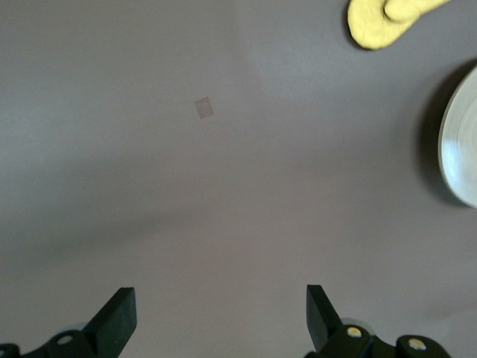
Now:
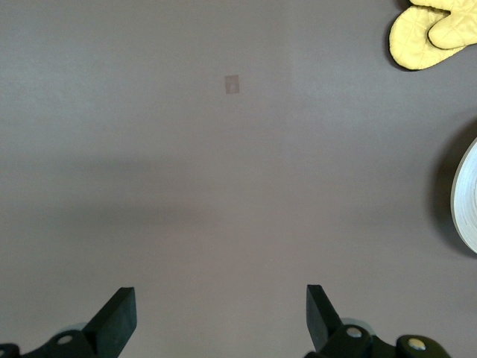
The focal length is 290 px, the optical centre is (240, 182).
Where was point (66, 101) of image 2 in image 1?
[35, 170]
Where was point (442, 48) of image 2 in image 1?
[400, 21]
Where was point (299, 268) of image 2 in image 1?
[314, 263]
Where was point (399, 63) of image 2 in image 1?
[363, 46]
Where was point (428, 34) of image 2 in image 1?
[385, 10]
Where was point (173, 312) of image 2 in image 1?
[205, 340]
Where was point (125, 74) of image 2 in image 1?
[90, 125]
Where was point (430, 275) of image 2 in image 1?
[433, 234]
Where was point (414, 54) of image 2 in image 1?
[376, 34]
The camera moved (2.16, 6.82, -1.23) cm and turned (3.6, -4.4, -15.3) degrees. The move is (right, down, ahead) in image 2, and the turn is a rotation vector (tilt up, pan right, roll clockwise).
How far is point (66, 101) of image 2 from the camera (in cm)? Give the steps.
Same point in image 1: (35, 170)
Lens distortion: small
Without the rotation = (35, 170) rotated by (-3.6, 4.4, 15.3) degrees = (75, 140)
Parallax in y = 140 − 101 = 39 px
Pixels from centre = 140 − 182 = -42 px
Depth = (focal length × move down − pixels from centre × move ahead) / parallax = (290 × 6.82 − (-42) × (-1.23)) / 39 = (1977.8 − 51.66) / 39 = 1926.14 / 39 = 49.4 cm
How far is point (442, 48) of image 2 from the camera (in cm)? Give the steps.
Same point in image 1: (400, 21)
Lens distortion: small
Without the rotation = (400, 21) rotated by (-3.6, 4.4, 15.3) degrees = (461, 88)
Parallax in y = 88 − 48 = 40 px
Pixels from centre = 88 − 182 = -94 px
Depth = (focal length × move down − pixels from centre × move ahead) / parallax = (290 × 6.82 − (-94) × (-1.23)) / 40 = (1977.8 − 115.62) / 40 = 1862.18 / 40 = 46.6 cm
